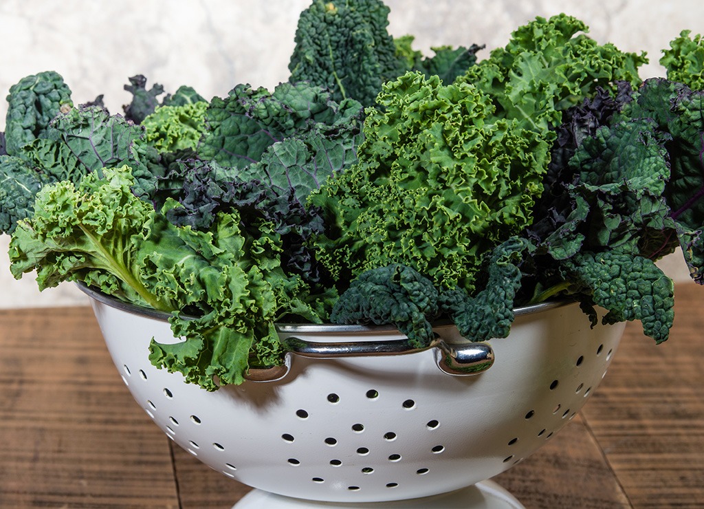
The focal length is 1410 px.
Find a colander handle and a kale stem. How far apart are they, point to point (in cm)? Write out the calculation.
Colander handle: pixel (393, 347), depth ≈ 63.5 cm
Kale stem: pixel (125, 274), depth ≈ 66.9 cm
Difference across the image ≈ 13.1 cm
Depth difference = 66.9 - 63.5 = 3.4 cm
Distance = sqrt(difference across the image^2 + depth difference^2) = sqrt(13.1^2 + 3.4^2) = 13.5 cm
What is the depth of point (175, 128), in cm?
81.0
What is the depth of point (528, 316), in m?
0.660
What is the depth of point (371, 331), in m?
0.636
